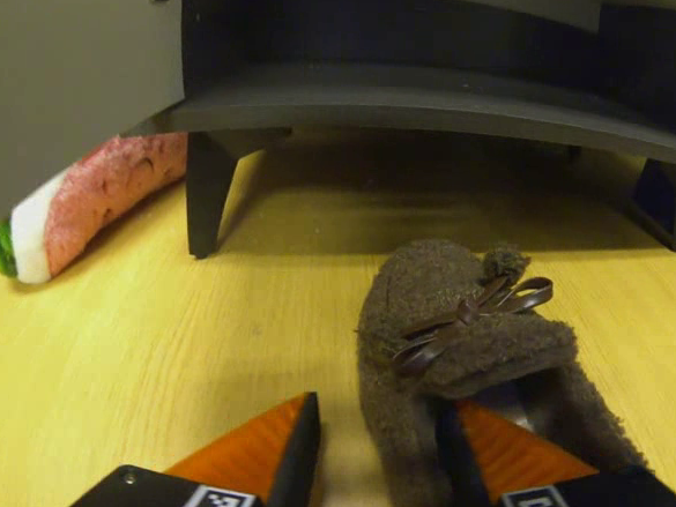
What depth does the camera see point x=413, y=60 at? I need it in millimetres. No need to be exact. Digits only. 398
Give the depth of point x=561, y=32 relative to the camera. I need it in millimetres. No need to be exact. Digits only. 345
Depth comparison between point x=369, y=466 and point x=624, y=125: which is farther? point x=624, y=125
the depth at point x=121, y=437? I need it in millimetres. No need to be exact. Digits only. 143
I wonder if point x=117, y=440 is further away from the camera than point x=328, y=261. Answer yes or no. no
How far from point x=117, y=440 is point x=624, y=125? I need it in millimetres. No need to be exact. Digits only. 401
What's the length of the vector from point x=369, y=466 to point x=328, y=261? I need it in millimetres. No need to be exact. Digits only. 154
